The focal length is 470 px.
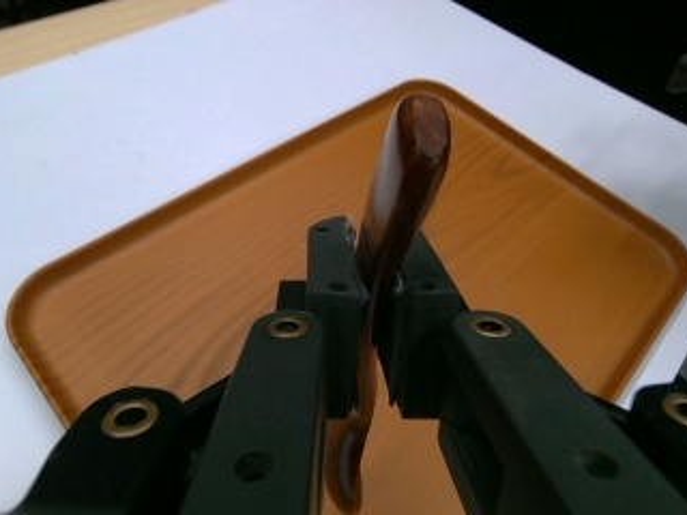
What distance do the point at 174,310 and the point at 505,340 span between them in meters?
0.226

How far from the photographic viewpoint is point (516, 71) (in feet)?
1.558

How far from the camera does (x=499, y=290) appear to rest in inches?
12.08

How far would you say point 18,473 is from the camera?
20.6 cm

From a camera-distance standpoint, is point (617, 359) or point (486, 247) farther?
point (486, 247)

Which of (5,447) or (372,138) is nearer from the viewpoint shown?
(5,447)

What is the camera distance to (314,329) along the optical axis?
0.075 metres

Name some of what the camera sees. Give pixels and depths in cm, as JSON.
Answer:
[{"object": "spoon", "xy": [406, 177], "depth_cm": 7.2}, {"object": "tray", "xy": [565, 204], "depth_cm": 36.6}]

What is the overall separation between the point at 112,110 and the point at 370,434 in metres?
0.302

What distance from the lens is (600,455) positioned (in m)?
0.052

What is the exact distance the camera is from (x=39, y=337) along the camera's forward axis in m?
0.240

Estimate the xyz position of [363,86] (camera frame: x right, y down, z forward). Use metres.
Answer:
(0.018, -0.154, 0.420)

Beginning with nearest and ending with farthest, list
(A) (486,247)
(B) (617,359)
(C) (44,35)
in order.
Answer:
(B) (617,359)
(A) (486,247)
(C) (44,35)

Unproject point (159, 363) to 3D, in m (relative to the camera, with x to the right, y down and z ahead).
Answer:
(-0.097, 0.056, 0.244)

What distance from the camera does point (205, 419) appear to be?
7.0 cm

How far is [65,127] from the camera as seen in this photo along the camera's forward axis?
0.335 metres

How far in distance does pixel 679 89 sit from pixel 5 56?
524mm

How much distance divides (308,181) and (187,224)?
0.298 ft
